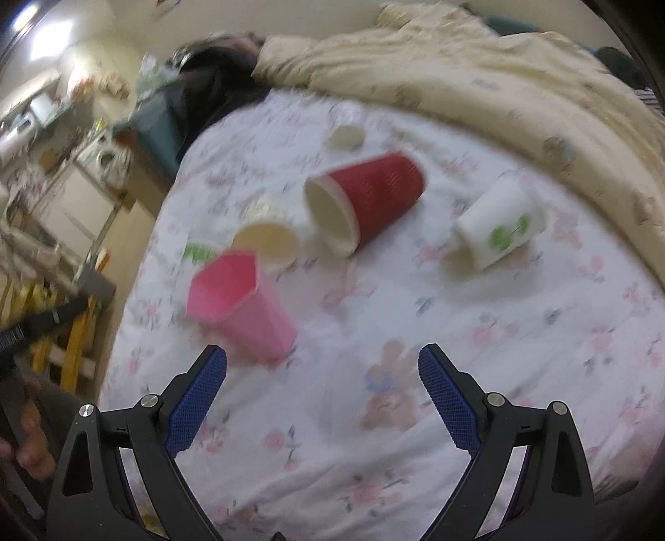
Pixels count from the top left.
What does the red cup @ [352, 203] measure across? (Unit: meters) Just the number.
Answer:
0.072
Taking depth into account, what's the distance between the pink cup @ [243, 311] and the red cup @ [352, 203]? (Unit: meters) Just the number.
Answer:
0.127
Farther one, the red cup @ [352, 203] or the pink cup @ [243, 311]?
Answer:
red cup
